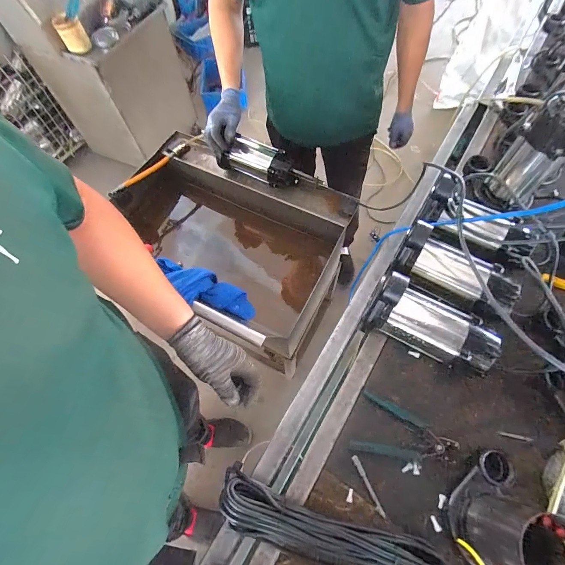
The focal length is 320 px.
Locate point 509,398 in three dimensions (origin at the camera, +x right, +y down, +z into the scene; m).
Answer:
(0.419, 0.215, 0.598)

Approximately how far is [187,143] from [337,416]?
986 millimetres

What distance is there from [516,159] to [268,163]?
608 millimetres

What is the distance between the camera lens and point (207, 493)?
1.210 metres

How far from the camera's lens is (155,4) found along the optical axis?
145.0cm

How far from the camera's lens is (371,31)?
804mm

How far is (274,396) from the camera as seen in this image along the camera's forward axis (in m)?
1.335

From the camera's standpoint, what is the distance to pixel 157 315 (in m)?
0.475

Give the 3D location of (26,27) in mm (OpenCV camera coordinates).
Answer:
(-1027, -1023, 1301)

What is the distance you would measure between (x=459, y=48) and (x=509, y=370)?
2.209 metres

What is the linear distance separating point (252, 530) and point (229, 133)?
0.902 meters

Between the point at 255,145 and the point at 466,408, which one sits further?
the point at 255,145

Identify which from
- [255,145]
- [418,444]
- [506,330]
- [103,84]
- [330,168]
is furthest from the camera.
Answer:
[103,84]

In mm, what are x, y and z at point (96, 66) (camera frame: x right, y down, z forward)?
(-762, -885, 1327)

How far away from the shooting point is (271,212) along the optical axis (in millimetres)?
1071

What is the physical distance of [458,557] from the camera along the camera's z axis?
0.511 meters

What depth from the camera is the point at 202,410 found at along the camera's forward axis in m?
1.302

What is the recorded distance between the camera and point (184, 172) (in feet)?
3.699

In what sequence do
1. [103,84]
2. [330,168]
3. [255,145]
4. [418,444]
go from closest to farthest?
[418,444], [255,145], [330,168], [103,84]

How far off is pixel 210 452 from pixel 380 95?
1379mm

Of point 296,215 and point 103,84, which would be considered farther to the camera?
point 103,84

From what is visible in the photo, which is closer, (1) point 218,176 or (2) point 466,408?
(2) point 466,408

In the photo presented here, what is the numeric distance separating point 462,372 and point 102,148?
1.971 meters
